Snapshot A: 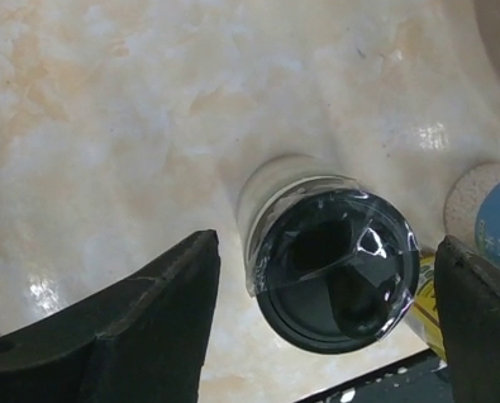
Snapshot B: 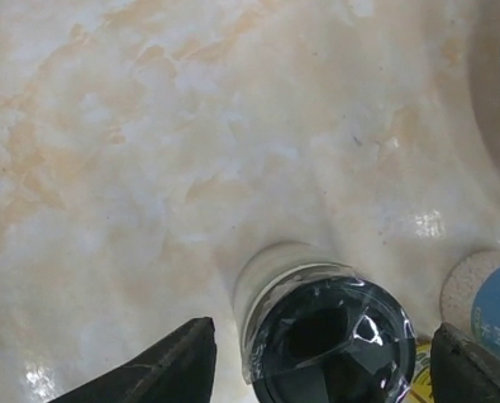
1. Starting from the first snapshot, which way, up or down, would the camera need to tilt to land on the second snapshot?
Up
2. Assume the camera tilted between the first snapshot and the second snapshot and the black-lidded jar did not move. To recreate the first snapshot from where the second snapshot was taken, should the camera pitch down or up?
Down
